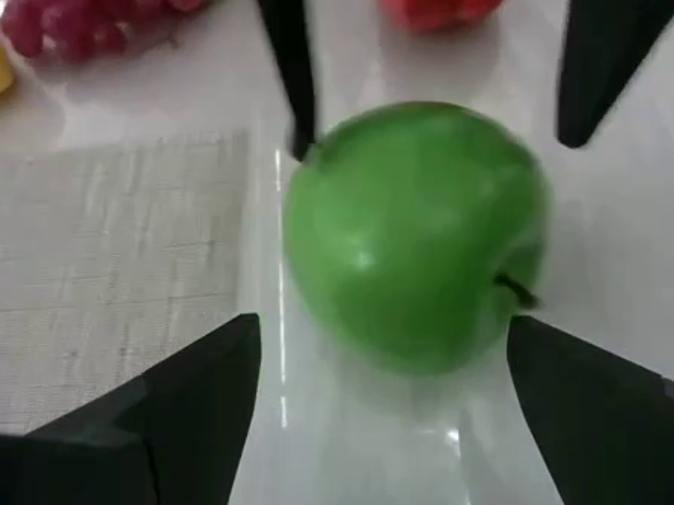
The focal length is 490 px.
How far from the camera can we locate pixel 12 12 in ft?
0.824

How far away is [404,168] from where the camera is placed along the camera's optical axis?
117mm

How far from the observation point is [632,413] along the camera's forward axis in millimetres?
67

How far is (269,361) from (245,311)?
23 millimetres

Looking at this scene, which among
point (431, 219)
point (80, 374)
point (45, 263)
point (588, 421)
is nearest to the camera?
point (588, 421)

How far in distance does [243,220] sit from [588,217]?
0.458 feet

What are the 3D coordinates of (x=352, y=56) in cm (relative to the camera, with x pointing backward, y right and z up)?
(-24.7, 0.8, 9.9)

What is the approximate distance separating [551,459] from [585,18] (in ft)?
0.360

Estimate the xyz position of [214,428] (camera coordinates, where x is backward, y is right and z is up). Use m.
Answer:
(-0.079, -0.020, -0.029)

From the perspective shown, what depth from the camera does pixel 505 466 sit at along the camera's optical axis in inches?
5.98

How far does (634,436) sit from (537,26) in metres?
0.230

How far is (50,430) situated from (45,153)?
224mm

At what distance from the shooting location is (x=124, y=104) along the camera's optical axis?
0.252m

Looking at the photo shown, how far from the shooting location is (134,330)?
19.0cm

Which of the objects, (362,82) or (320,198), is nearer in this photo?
(320,198)

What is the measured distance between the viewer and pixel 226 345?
8.8 cm

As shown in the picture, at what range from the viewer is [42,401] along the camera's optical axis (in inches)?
7.14

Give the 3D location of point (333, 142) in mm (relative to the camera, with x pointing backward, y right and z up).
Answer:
(-131, -1, 29)

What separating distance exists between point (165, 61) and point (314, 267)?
19.7cm

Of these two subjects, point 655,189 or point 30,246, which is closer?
point 655,189

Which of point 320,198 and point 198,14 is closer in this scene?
point 320,198

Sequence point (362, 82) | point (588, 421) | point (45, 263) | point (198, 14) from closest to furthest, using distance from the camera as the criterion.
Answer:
point (588, 421) < point (45, 263) < point (362, 82) < point (198, 14)

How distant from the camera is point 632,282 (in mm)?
175
